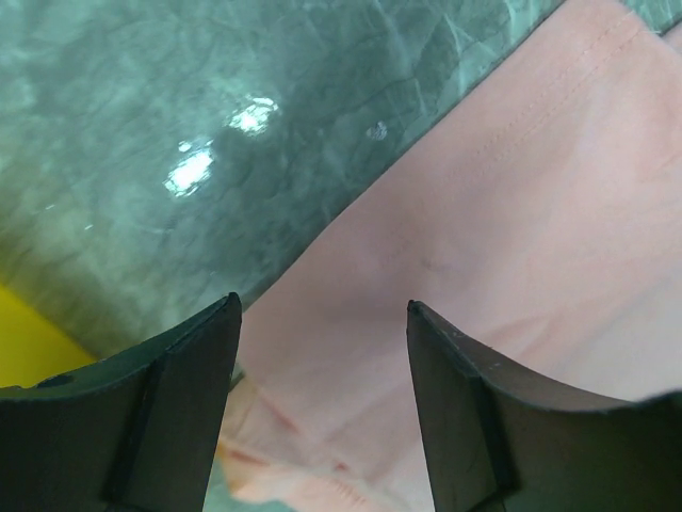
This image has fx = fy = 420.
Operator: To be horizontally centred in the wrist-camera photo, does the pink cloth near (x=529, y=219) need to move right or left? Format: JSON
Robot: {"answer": "left"}
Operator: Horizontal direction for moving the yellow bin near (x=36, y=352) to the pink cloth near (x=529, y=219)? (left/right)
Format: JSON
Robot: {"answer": "right"}
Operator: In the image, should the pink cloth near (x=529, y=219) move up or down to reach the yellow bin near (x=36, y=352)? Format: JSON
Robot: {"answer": "down"}
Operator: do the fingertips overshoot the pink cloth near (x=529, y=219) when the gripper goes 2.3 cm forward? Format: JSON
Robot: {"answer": false}
